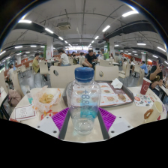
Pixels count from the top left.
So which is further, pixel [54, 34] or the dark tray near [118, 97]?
pixel [54, 34]
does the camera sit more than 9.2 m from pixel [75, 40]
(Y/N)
N
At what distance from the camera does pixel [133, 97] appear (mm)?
about 314 mm
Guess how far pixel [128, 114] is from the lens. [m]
about 0.230 m
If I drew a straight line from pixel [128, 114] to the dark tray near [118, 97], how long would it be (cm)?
about 13.7 cm
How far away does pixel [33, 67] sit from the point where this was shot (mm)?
about 1764 mm
